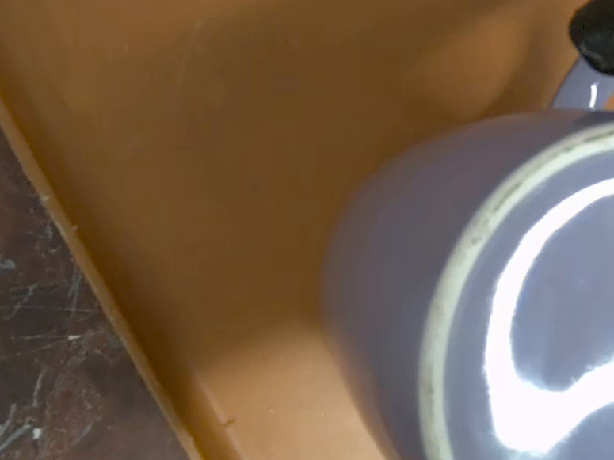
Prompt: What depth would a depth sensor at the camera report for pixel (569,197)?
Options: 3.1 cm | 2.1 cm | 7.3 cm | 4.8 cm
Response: 7.3 cm

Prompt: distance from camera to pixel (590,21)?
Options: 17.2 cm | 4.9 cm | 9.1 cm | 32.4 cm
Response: 9.1 cm

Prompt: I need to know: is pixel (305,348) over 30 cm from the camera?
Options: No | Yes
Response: No

